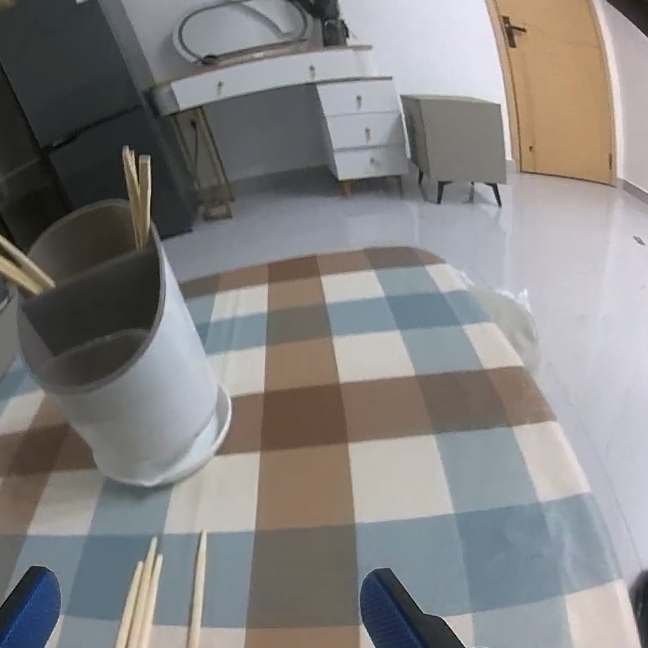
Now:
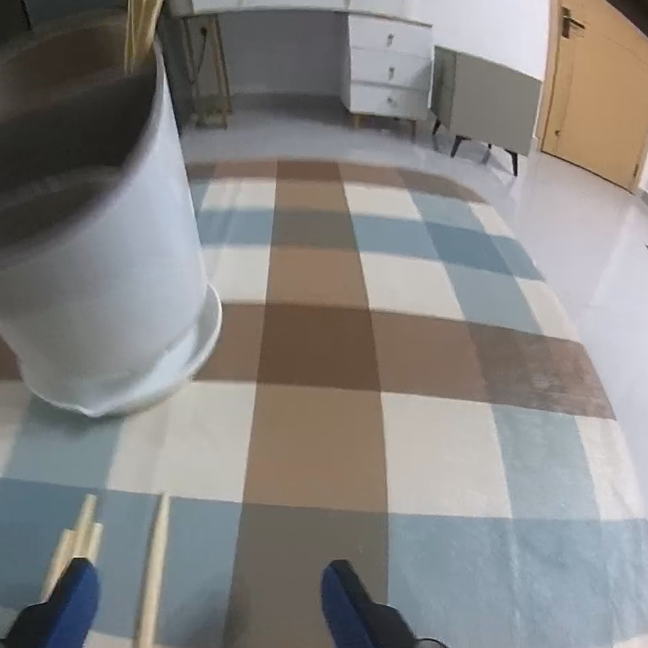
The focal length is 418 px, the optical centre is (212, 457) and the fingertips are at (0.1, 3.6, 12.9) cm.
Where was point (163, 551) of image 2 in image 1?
[204, 569]
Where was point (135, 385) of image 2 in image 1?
[178, 462]
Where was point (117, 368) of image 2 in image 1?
[164, 452]
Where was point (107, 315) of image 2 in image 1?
[152, 419]
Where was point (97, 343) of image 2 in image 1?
[148, 437]
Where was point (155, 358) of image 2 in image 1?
[189, 442]
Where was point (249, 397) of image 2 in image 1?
[255, 462]
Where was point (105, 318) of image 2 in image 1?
[151, 421]
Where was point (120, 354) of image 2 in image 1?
[164, 443]
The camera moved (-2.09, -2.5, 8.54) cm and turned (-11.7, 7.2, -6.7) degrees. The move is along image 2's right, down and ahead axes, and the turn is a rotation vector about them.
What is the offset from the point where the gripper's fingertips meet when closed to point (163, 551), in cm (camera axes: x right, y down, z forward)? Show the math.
Match in image 1: (204, 569)
Lens distortion: small
Corrected for the turn = (204, 569) rotated by (11.7, -7.2, 6.7) degrees = (144, 477)
Disparity in y = 477 - 551 = -74 px
Pixels from centre = 477 - 457 = 20 px
Depth = (focal length × move down - pixels from centre × move ahead) / disparity = (418 × (-2.5) - 20 × 8.54) / (-74) = (-1045 - 170.8) / (-74) = -1215.8 / (-74) = 16.4 cm
Right of the camera = (x - centre x) × depth / focal length = (163 - 212) × 16.4 / 418 = -1.9 cm
Down from the camera = (y - centre y) × depth / focal length = (551 - 457) × 16.4 / 418 = 3.7 cm
From the fingertips = (right, down, depth) - fingertips = (-1.9, 3.7, 16.4) - (0.1, 3.6, 12.9) = (-2.0, 0.1, 3.5) cm
Between the fingers? no
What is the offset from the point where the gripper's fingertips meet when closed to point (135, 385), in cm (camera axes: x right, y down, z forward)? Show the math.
Match in image 1: (178, 462)
Lens distortion: too large to triangulate
Depth ≈ 18.6 cm
Right of the camera = (x - centre x) × depth / focal length = (135 - 212) × 18.6 / 418 = -3.4 cm
Down from the camera = (y - centre y) × depth / focal length = (385 - 457) × 18.6 / 418 = -3.2 cm
From the fingertips = (right, down, depth) - fingertips = (-3.4, -3.2, 18.6) - (0.1, 3.6, 12.9) = (-3.5, -6.8, 5.7) cm
Between the fingers? no
